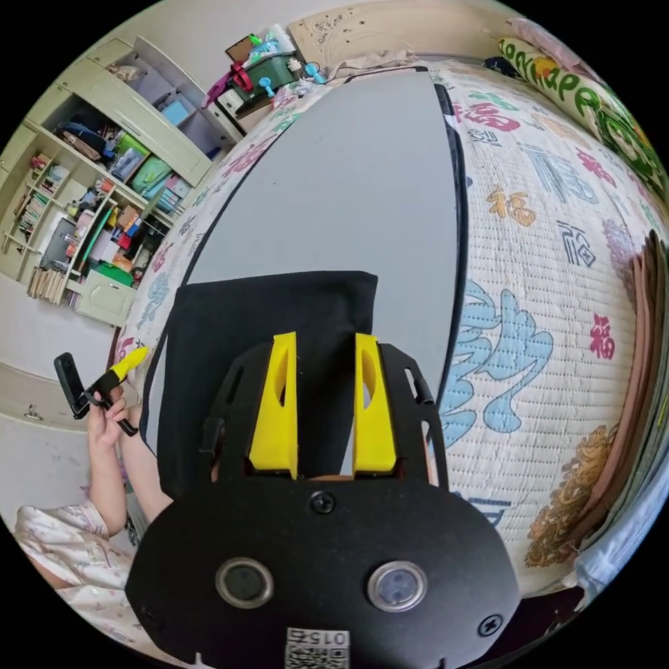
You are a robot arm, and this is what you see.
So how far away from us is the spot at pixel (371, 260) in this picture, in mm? 204 millimetres
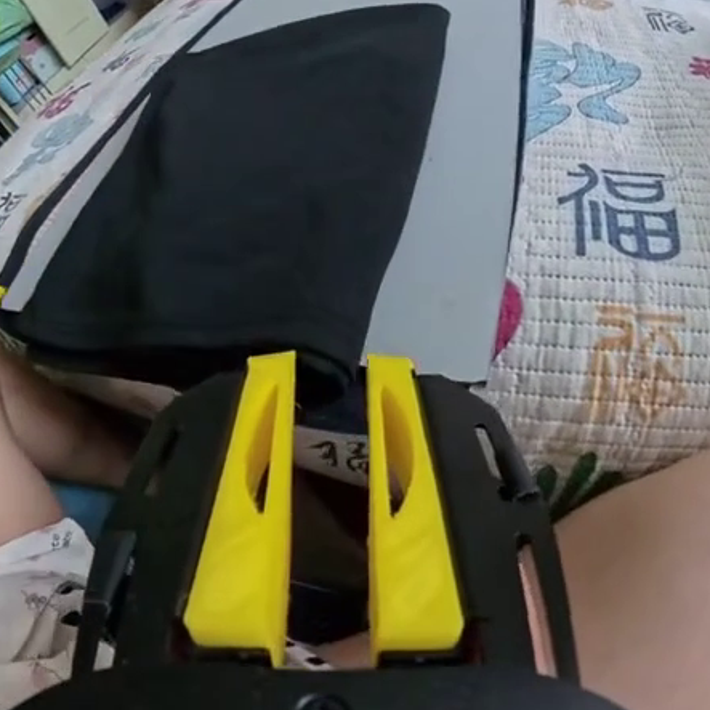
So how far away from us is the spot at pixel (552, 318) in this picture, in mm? 280 millimetres
